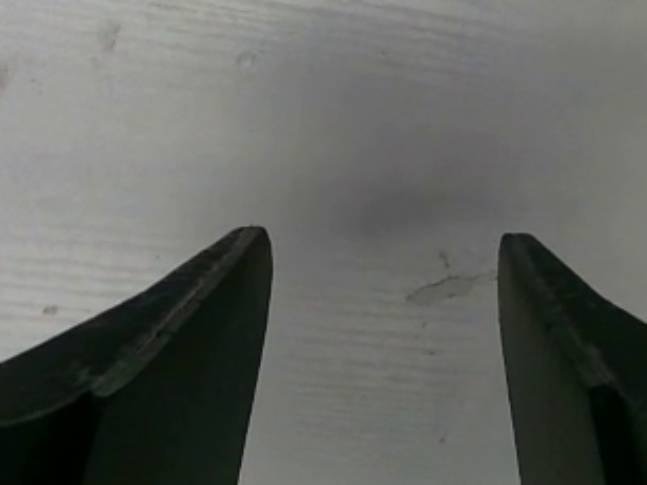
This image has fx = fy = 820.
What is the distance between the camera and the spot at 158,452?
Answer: 8.8 centimeters
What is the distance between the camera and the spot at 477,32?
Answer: 21.2 centimeters
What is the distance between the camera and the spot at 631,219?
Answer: 22.5 centimeters
